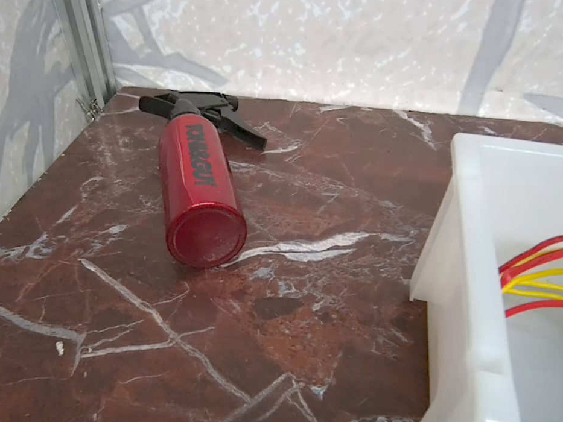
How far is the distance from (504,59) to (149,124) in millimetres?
325

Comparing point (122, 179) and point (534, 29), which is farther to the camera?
point (534, 29)

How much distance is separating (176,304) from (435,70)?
0.33 metres

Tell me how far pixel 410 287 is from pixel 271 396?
0.10 metres

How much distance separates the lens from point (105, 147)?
1.125 ft

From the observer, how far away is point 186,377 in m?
0.19

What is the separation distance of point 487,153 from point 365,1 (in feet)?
0.79

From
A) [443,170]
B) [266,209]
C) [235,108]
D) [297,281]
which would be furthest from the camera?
[235,108]

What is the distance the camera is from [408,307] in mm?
237

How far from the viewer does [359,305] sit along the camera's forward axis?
0.23 meters

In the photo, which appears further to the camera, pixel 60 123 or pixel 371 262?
pixel 60 123

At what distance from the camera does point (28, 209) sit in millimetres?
280

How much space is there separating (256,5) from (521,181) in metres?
0.30

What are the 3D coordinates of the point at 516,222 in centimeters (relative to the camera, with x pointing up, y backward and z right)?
(-0.7, -21.8, 11.2)

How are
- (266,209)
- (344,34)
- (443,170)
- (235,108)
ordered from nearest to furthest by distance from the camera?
(266,209), (443,170), (235,108), (344,34)

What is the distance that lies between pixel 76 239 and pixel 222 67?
25.9 centimetres

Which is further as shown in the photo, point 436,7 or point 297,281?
point 436,7

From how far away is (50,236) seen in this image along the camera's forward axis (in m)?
0.26

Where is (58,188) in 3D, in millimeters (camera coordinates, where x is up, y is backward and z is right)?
(16, -299, -175)

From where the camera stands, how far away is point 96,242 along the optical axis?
0.26m

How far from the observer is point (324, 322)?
225mm

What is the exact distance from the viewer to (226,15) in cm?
41.8

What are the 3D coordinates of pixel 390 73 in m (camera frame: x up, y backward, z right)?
(0.122, -0.431, 0.101)
